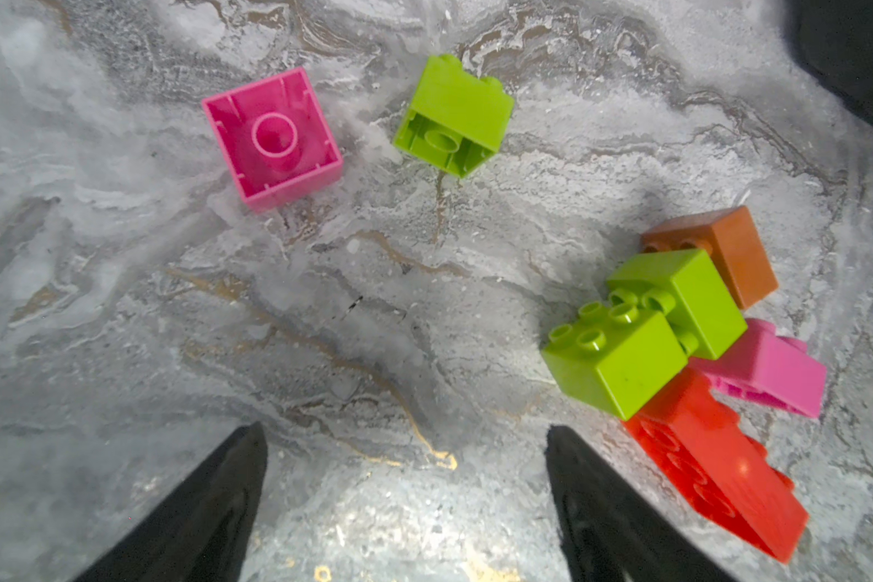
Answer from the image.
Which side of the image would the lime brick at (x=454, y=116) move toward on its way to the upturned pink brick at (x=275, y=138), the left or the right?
Left
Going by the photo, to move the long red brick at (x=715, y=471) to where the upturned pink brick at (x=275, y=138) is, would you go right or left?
Left
